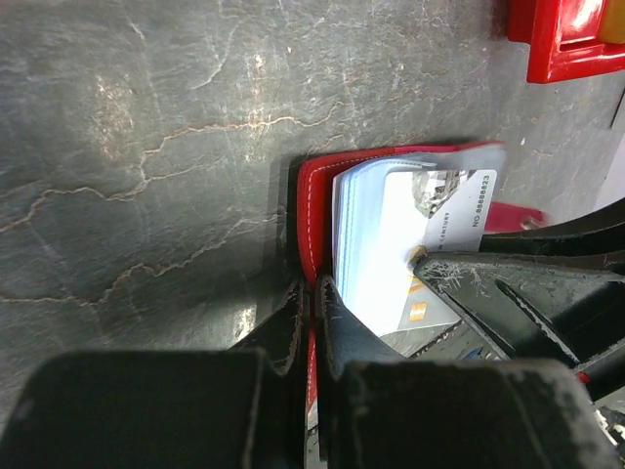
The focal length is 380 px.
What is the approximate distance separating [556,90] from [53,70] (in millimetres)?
329

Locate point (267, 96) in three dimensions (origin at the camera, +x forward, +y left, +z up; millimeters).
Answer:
(111, 15, 41)

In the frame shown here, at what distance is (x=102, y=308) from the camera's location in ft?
0.325

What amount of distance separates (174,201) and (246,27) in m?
0.050

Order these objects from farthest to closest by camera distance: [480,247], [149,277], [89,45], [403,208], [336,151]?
[480,247]
[403,208]
[336,151]
[149,277]
[89,45]

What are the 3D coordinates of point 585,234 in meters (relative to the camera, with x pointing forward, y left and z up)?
(0.179, -0.127, 0.000)

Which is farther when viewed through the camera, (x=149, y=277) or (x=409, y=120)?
(x=409, y=120)

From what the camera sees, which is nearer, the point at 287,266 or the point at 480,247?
the point at 287,266

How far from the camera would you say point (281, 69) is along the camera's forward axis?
11.2 centimetres

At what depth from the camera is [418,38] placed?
5.93 inches

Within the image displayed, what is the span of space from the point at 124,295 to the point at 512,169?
10.81 inches

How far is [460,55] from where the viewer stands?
0.579 ft

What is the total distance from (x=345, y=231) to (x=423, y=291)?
0.075m

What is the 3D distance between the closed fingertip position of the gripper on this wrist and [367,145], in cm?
6.0

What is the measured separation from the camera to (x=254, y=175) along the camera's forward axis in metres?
0.118

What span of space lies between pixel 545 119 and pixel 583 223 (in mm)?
146

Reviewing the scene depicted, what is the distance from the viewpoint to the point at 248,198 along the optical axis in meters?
0.120

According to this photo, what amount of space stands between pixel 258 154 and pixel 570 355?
0.162 m

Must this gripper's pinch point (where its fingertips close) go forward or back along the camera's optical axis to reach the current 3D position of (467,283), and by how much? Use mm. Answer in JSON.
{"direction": "forward", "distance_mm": 25}

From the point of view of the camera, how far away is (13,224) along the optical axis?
0.259ft

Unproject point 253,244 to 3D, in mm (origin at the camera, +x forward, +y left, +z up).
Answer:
(128, 22, -3)

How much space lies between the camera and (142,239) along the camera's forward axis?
0.328 ft

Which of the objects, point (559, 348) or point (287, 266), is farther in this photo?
point (559, 348)

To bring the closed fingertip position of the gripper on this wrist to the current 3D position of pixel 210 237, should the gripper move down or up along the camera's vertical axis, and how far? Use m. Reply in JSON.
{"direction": "up", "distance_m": 0.019}

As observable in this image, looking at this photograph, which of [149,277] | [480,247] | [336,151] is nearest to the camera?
[149,277]

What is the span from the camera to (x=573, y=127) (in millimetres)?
365

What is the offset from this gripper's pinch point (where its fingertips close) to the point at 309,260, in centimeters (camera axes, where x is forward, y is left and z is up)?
(-1.0, 0.1, 1.1)
